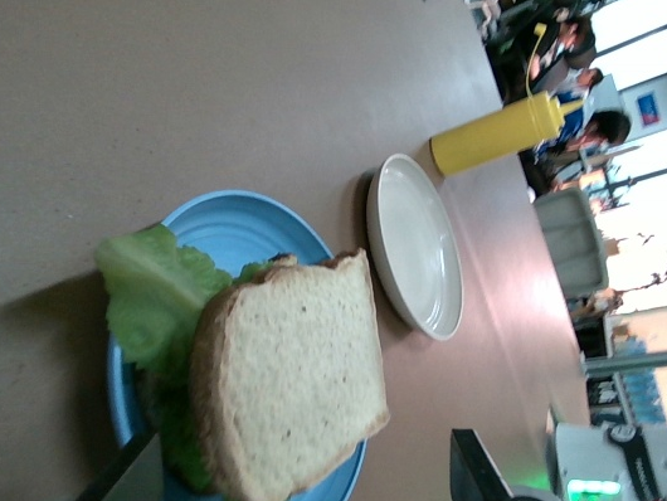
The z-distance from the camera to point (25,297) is 19.6cm.
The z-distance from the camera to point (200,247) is 27.1cm.
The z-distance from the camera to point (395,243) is 51.2cm.
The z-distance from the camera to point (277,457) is 21.1cm.
